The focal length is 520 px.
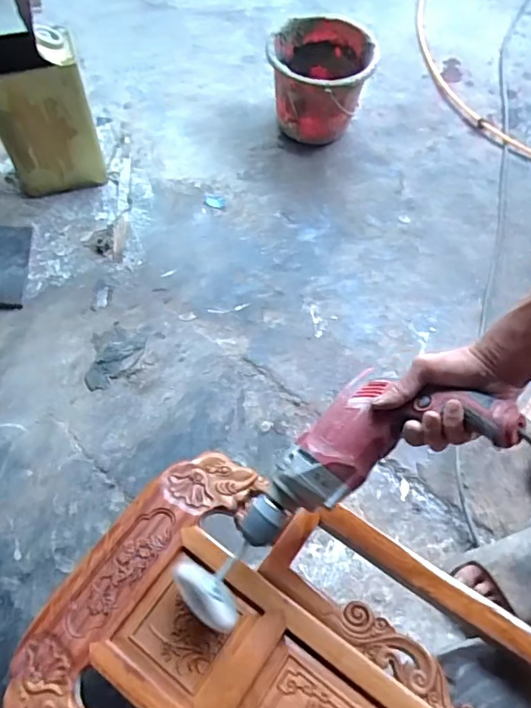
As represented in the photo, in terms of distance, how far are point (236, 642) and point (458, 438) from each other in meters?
0.319

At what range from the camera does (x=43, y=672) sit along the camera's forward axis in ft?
1.741

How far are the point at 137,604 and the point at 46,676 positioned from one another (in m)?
0.109

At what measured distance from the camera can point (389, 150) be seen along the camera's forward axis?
1.150 m

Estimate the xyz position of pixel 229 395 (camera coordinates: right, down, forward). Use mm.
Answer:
(-59, 68, 857)

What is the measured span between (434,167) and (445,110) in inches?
6.64

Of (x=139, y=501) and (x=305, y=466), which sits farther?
(x=139, y=501)

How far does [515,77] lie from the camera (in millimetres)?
1229

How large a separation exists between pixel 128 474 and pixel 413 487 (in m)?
0.437

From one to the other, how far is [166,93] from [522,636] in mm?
1195

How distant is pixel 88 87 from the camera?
46.69 inches

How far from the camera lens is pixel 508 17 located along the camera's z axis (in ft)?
4.301

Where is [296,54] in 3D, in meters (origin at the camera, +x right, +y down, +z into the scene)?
(0.065, -0.628, 1.101)

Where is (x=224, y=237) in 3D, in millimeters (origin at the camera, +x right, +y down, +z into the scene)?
(-80, -226, 1012)

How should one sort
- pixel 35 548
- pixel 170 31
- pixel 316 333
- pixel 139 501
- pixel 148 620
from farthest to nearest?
1. pixel 170 31
2. pixel 316 333
3. pixel 35 548
4. pixel 139 501
5. pixel 148 620

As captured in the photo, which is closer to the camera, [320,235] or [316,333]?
[316,333]

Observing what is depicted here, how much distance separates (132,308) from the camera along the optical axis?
0.908m

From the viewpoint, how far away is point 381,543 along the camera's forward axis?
23.69 inches

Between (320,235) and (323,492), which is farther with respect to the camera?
(320,235)

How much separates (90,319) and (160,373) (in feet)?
0.528

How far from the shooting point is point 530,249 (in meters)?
1.027

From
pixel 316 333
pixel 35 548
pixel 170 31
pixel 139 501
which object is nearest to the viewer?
pixel 139 501

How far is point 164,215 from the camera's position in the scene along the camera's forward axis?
1023 mm
